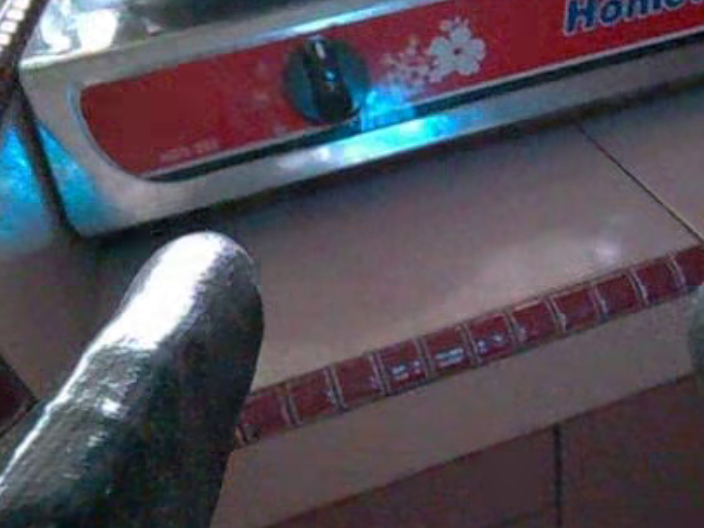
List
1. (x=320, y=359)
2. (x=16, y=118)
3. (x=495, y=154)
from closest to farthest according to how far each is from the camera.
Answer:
(x=320, y=359), (x=16, y=118), (x=495, y=154)

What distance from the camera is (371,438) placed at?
0.961ft

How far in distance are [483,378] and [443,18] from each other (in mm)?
176

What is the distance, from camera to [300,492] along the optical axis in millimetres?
304

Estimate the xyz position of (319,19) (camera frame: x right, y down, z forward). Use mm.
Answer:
(-15, -116, 333)

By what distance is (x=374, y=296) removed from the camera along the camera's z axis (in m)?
0.310

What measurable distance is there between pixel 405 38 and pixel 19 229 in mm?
189

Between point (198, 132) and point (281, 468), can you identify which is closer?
point (281, 468)

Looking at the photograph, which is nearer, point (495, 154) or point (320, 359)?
point (320, 359)

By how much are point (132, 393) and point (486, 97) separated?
0.997ft

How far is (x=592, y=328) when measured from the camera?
284 mm

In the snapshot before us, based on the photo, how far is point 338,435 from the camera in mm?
286

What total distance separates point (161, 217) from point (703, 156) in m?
0.270

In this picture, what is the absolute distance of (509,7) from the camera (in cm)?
33.9

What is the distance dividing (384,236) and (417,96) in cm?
7.1

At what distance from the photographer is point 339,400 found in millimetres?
278

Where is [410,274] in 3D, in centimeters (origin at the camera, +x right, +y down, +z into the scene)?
(2.7, 0.5, 31.6)

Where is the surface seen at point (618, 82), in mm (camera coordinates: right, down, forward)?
(138, -94, 347)

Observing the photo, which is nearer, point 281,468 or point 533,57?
point 281,468

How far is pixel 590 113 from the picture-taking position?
1.254 feet

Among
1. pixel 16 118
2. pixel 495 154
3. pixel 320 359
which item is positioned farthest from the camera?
pixel 495 154

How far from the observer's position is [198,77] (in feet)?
1.089

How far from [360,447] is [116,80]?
197 mm
